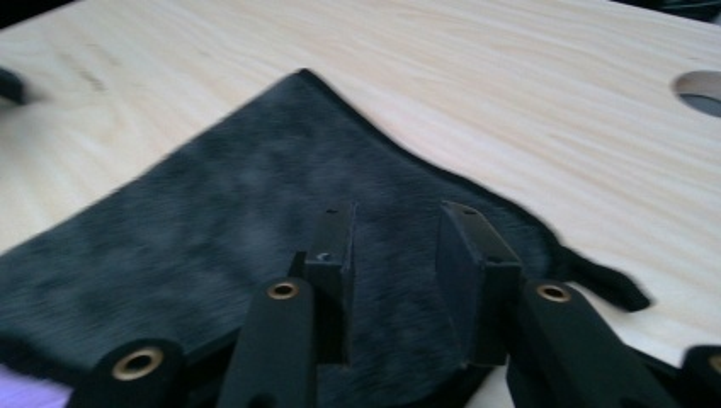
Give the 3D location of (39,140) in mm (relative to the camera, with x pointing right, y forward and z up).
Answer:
(-228, 261, 45)

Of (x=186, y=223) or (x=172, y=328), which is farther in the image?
(x=186, y=223)

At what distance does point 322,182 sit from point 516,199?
0.102 metres

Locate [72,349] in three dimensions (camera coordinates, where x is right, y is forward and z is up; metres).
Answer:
(-0.115, 0.147, -0.058)

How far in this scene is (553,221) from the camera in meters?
0.181

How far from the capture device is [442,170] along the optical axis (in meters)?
0.195

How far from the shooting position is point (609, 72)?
24.7cm

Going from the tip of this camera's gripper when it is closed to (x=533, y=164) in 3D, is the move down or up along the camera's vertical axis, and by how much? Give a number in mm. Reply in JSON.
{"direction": "up", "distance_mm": 29}

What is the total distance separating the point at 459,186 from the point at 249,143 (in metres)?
0.119

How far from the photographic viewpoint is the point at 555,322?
0.061 metres

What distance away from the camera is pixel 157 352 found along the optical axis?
0.200 ft

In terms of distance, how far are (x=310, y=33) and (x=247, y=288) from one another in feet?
0.787

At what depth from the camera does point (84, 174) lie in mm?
235

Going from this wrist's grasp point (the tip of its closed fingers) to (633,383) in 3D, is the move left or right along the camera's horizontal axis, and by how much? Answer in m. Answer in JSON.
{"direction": "right", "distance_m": 0.027}

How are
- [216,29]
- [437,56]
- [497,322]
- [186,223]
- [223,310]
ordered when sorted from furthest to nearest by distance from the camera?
[216,29] → [437,56] → [186,223] → [223,310] → [497,322]

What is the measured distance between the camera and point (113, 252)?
0.177 metres

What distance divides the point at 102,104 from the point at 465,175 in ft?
0.895

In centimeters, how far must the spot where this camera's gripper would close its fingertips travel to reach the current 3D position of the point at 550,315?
5.6

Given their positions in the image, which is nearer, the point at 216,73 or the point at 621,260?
the point at 621,260

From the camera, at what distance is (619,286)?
0.150 m

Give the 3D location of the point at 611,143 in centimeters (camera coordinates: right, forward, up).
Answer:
(14.3, 20.8, 3.4)

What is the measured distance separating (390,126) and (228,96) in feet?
0.410

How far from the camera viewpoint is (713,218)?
174mm

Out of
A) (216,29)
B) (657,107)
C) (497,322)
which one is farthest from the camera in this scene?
(216,29)

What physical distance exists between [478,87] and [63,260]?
256 millimetres

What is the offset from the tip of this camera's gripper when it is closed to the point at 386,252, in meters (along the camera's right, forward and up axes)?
(0.003, 0.057, -0.016)
